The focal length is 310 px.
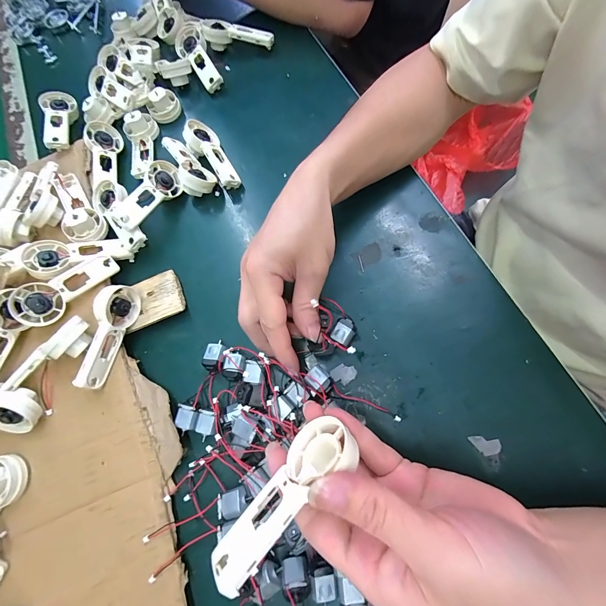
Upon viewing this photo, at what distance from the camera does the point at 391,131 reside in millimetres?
283

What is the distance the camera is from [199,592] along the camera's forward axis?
0.239m

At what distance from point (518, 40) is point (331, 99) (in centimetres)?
19.3

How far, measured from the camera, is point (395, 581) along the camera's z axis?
0.457ft

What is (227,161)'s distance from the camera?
1.182 ft

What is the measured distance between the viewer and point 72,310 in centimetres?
30.2

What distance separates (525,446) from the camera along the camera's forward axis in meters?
0.245

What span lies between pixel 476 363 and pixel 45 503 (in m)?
0.384

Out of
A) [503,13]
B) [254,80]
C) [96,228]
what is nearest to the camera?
[503,13]

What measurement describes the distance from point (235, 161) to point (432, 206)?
22.8 centimetres

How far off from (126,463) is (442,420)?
10.54 inches

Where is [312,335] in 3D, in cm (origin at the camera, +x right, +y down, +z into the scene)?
(0.8, 2.6, 24.7)

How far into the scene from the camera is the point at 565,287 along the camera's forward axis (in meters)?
0.308

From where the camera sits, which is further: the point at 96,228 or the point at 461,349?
the point at 96,228

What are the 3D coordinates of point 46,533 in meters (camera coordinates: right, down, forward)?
(-0.211, 0.190, 0.258)

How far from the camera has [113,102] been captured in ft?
1.291

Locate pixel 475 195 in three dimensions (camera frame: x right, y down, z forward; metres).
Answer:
(0.564, -0.351, 1.026)

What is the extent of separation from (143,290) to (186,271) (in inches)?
1.82

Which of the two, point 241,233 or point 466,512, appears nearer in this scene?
point 466,512

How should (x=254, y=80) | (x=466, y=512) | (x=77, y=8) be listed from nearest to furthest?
1. (x=466, y=512)
2. (x=254, y=80)
3. (x=77, y=8)

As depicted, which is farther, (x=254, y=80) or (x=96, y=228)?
(x=254, y=80)

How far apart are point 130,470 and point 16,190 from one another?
31.7 centimetres

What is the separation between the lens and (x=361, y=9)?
404mm
